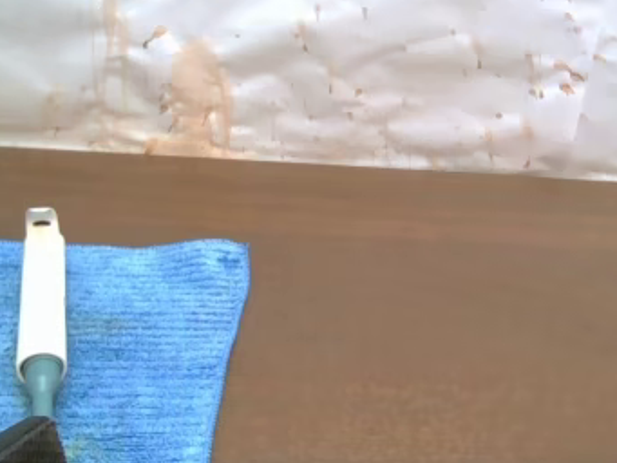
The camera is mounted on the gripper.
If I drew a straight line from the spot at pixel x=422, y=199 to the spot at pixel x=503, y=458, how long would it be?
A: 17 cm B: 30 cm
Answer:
B
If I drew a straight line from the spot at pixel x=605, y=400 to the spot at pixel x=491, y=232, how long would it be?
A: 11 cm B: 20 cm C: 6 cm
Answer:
B
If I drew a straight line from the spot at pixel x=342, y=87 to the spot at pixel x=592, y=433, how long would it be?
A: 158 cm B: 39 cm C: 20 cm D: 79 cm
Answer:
B
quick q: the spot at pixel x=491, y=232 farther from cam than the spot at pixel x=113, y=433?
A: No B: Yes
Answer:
B
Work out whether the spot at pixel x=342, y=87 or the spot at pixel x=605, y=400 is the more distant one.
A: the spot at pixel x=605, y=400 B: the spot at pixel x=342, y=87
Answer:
B
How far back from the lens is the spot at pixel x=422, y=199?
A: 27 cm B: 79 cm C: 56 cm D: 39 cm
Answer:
C
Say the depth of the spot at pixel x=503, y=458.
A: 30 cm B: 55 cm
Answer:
A
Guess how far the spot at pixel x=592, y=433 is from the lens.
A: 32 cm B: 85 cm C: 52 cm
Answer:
A
